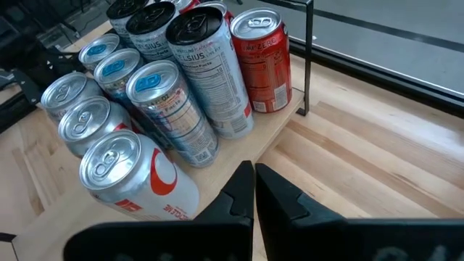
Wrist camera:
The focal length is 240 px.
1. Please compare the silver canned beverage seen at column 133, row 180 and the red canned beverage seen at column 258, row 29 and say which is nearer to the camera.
silver canned beverage
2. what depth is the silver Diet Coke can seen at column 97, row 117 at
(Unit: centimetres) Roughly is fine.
22
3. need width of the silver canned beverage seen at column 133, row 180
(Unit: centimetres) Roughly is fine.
6
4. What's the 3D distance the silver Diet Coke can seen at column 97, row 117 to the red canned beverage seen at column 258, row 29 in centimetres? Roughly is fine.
18
